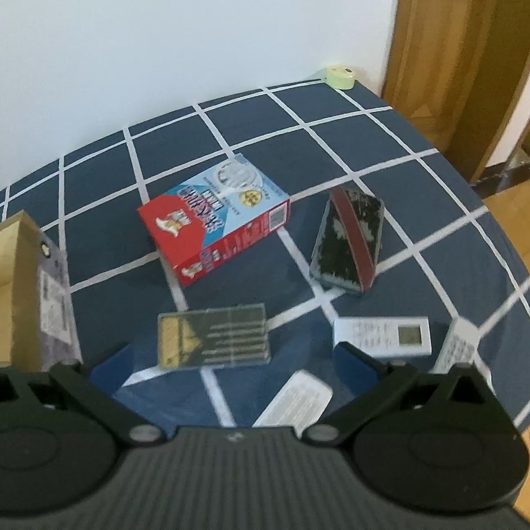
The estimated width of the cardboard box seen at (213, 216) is 16 cm.
